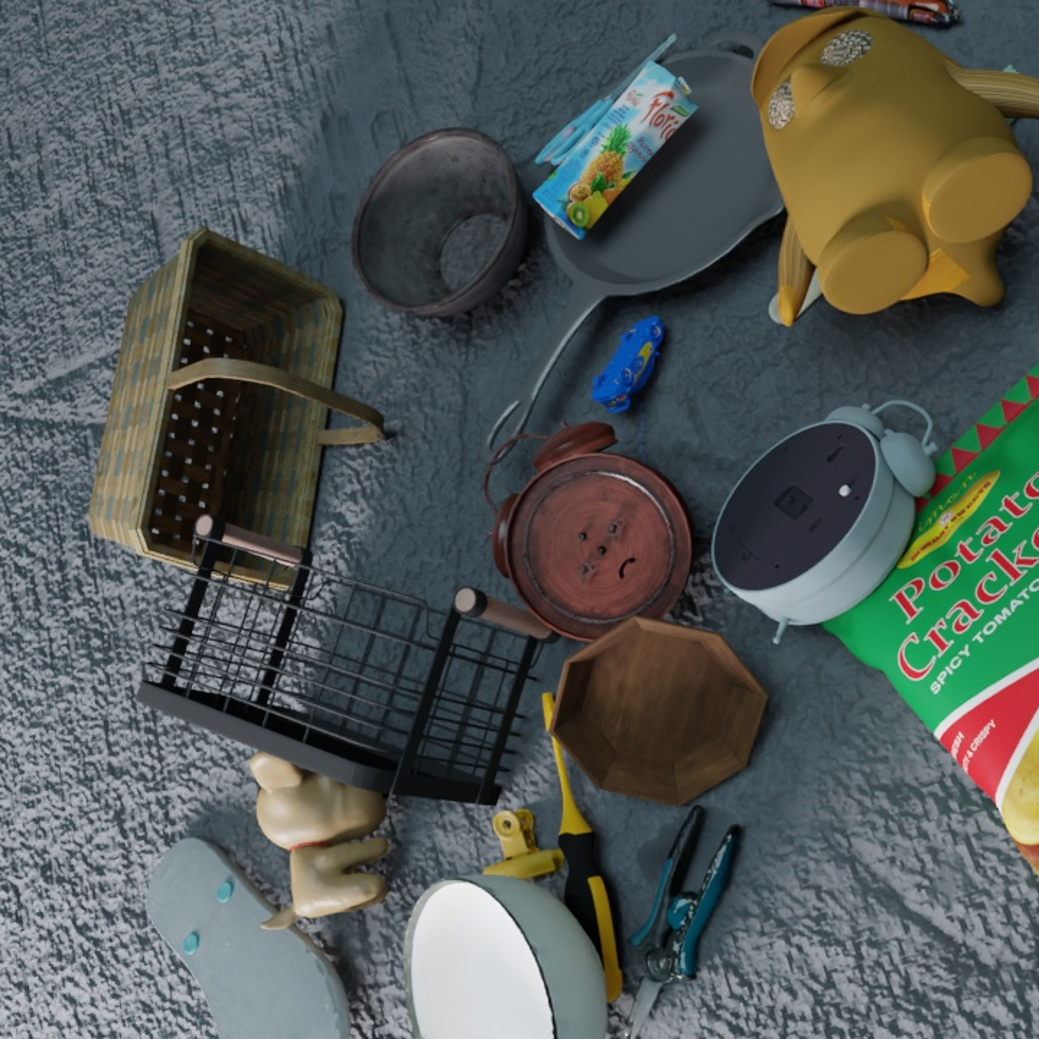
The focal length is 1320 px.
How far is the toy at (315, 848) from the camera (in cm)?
90.1
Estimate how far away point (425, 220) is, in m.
0.960
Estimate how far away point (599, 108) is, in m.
0.945
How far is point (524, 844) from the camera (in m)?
0.856
